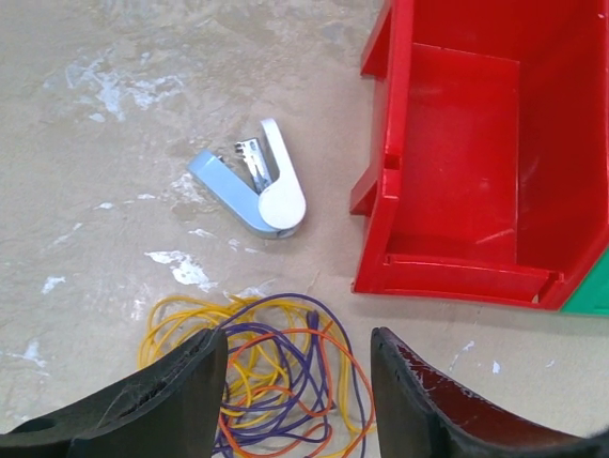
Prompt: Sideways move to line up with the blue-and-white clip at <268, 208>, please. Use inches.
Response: left by 0.8 in

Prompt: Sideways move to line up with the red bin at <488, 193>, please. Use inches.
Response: right by 4.5 in

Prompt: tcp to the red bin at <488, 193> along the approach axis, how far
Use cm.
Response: 14.9 cm

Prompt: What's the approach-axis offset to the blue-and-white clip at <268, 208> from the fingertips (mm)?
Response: 106 mm

